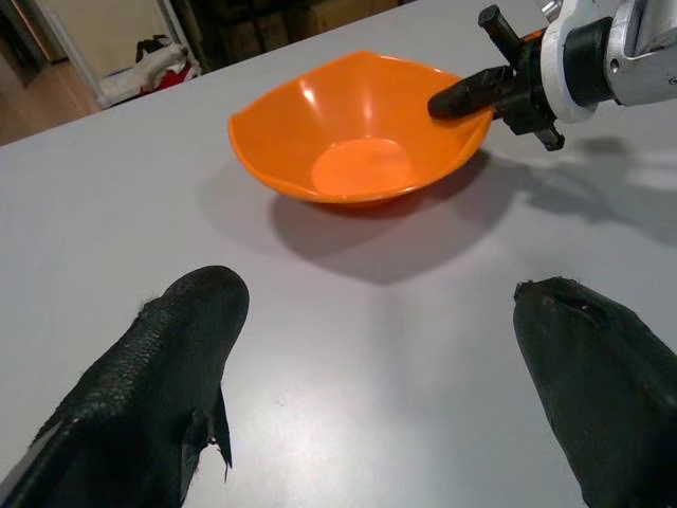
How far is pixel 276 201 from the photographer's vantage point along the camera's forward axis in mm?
379

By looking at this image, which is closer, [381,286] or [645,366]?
[645,366]

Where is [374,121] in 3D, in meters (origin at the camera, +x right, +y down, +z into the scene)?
(0.033, -0.125, 0.406)

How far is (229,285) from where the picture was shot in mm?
93

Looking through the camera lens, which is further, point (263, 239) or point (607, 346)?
point (263, 239)

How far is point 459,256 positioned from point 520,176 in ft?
0.342

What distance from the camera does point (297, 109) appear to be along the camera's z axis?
394 millimetres

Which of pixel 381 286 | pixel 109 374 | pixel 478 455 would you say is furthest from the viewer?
pixel 381 286

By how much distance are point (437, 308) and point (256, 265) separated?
0.139m

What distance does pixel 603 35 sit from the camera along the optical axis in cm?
23.9

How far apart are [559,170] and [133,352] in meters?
0.362

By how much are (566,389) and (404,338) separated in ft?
0.598

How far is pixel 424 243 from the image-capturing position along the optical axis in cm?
31.6

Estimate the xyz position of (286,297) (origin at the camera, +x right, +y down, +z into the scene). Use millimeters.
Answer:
(-38, 31, 299)

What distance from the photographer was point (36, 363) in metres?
0.295

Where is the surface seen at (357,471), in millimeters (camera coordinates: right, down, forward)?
(8, 107, 211)

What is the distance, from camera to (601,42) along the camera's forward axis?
0.239m

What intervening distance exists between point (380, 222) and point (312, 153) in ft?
0.350

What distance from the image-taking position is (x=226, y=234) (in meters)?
0.358

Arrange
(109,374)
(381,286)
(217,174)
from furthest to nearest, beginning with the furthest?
(217,174) > (381,286) > (109,374)

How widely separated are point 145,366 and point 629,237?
32.0 cm

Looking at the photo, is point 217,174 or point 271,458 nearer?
point 271,458

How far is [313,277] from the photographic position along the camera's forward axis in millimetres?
308
